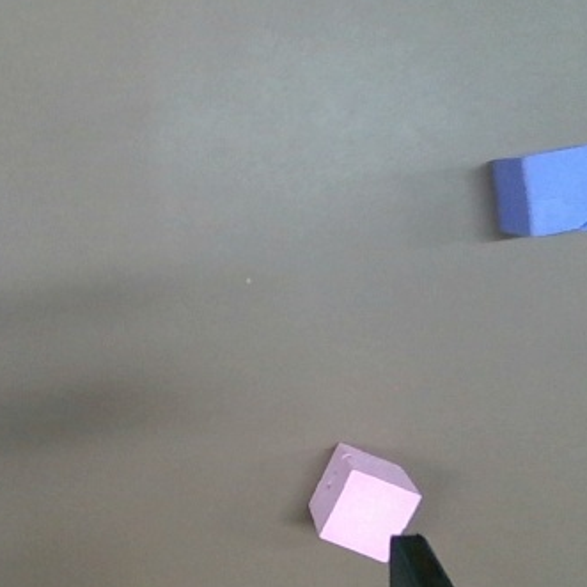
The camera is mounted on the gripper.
Side to side, the width of the pink block located at (x=366, y=497) is about 7 cm.
The picture puts the pink block located at (x=366, y=497) at a depth of 52 cm.
